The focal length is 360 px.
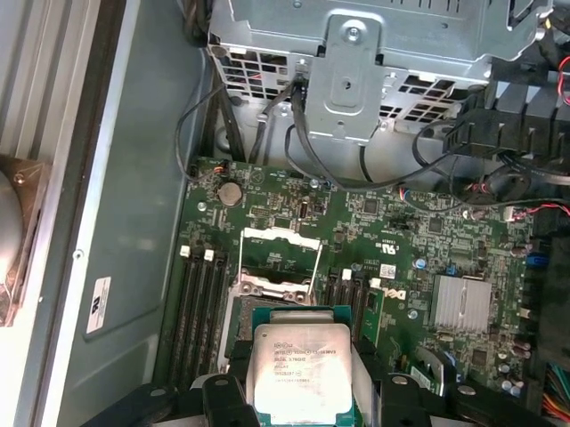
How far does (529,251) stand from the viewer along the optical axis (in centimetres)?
29.8

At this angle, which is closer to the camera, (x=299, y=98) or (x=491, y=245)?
(x=299, y=98)

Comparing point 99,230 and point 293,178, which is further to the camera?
point 293,178

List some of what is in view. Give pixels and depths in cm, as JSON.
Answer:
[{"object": "cpu cover", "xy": [281, 288], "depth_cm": 29.7}]

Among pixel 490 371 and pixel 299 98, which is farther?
pixel 490 371

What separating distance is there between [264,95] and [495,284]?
261 millimetres

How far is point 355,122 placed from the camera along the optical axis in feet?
0.76

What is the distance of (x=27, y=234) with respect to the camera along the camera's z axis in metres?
0.33

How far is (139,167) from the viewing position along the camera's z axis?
0.22 meters

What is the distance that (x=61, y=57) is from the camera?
34.9 centimetres

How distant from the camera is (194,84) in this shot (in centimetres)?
29.8

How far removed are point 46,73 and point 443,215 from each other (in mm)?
404

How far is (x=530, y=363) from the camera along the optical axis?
0.952 ft

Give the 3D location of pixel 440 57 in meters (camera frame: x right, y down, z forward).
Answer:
(0.105, -0.107, 0.234)

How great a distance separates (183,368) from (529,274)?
0.31 meters

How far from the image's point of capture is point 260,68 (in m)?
0.27

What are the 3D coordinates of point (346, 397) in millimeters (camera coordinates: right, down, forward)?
(27, 77, 150)

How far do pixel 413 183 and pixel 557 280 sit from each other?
134 mm
